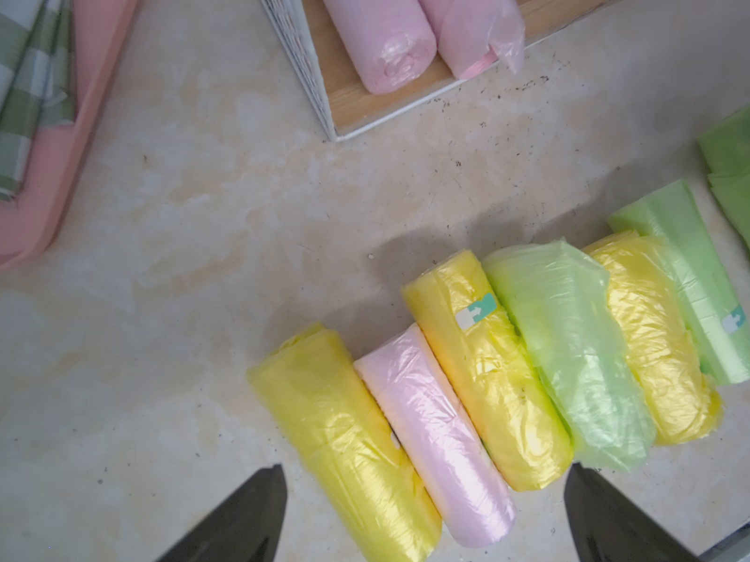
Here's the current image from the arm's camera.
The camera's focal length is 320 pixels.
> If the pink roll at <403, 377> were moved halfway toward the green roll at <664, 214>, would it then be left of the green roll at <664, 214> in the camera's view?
Yes.
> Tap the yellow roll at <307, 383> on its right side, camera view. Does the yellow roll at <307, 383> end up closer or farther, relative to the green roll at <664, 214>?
Farther.
